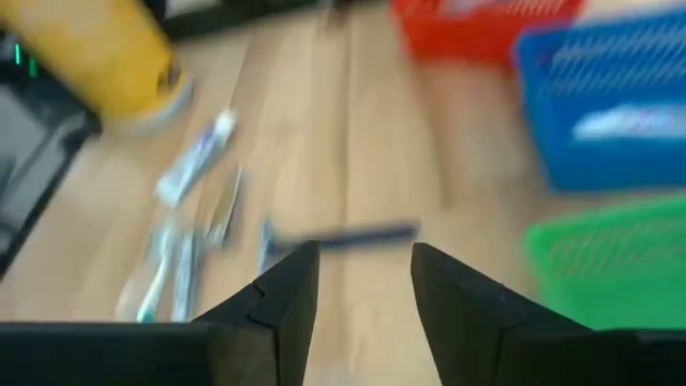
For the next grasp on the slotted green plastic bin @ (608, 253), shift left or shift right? Right
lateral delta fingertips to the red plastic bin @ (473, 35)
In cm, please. 10 cm right
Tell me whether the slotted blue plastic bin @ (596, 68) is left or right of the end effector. Right
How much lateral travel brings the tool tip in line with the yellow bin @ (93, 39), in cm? 24 cm left
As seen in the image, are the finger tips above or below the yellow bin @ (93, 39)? Below
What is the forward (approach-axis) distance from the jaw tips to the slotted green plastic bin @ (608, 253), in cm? Approx. 6 cm
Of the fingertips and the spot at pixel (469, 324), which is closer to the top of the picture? The fingertips
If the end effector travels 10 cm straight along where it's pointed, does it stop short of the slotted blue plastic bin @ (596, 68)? Yes
